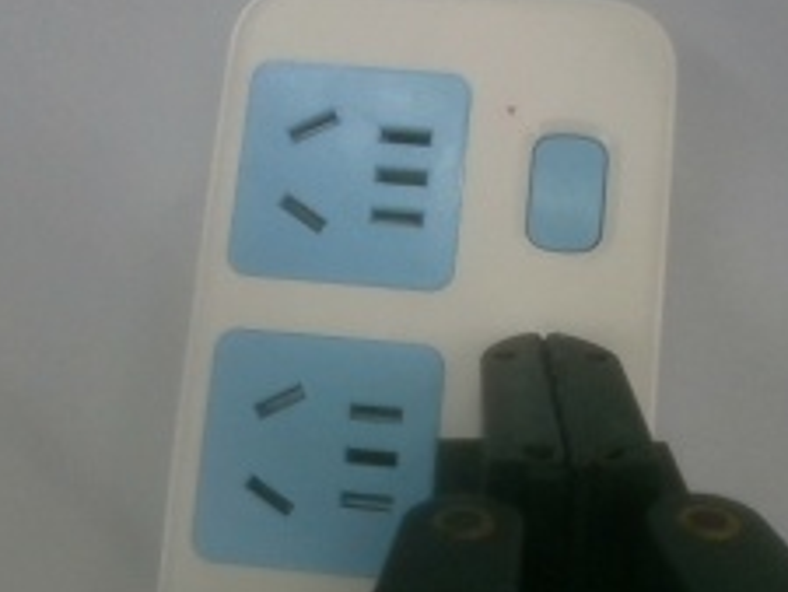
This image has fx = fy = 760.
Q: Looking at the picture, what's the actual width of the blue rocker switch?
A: Approximately 0.4 inches
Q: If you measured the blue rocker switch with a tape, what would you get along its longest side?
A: Approximately 0.7 inches
